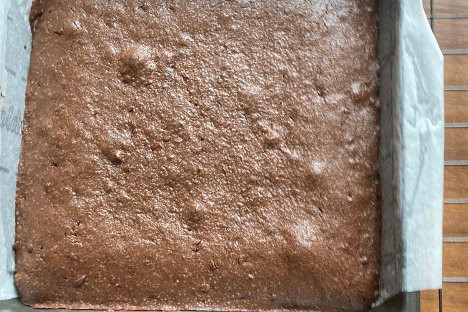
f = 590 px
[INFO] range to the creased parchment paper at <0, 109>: 12 inches
